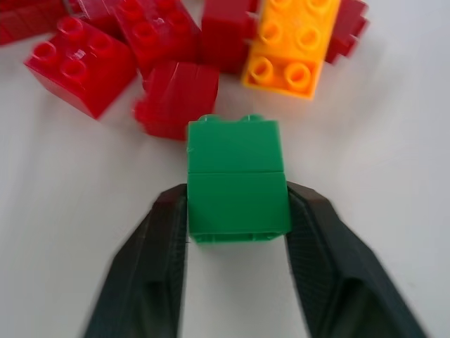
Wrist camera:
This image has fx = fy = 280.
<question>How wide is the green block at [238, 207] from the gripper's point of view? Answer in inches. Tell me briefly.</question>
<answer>0.9 inches</answer>
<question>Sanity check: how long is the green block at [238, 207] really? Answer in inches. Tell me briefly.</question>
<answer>My estimate is 1.2 inches.</answer>
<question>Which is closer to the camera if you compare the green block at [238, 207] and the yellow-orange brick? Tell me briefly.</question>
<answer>The green block is closer.</answer>
